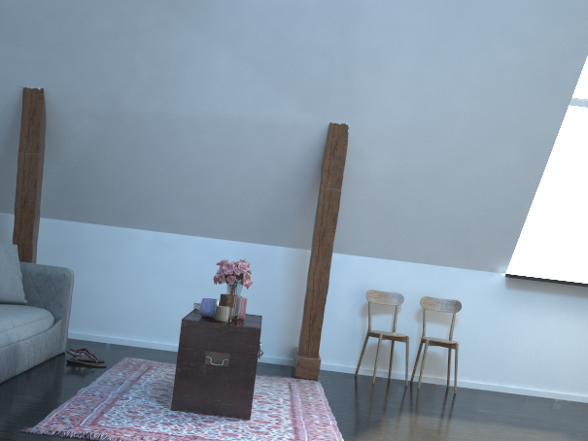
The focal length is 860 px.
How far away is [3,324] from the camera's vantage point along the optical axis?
188 inches

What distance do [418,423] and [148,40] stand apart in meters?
3.09

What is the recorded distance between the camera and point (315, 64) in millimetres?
5960

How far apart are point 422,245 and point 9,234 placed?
334 cm

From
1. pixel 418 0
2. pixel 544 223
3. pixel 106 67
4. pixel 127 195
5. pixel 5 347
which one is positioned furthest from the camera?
pixel 544 223

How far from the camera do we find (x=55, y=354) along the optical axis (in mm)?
5806

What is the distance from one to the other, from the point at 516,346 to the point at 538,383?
1.14ft

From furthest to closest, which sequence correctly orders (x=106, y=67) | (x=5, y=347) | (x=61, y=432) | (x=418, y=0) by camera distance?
(x=106, y=67)
(x=418, y=0)
(x=5, y=347)
(x=61, y=432)

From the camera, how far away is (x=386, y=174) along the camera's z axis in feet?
21.3

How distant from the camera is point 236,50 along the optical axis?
5918 mm

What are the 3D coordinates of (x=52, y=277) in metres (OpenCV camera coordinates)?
(-1.68, 0.39, 5.89)

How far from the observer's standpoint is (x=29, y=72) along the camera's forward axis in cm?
610

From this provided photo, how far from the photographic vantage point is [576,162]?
75.8 feet

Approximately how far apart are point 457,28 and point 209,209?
232cm

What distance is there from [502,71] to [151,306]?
3.23 metres

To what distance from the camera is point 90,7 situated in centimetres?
578

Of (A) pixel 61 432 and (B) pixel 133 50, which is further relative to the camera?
(B) pixel 133 50

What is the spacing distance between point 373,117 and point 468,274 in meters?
1.66

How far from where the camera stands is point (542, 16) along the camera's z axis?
567cm

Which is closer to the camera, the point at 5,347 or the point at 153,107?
the point at 5,347

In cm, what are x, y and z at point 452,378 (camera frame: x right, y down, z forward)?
(128, 128, 699)

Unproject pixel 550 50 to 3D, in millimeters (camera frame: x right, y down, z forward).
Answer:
(1672, -1104, 5817)

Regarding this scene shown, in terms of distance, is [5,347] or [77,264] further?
[77,264]
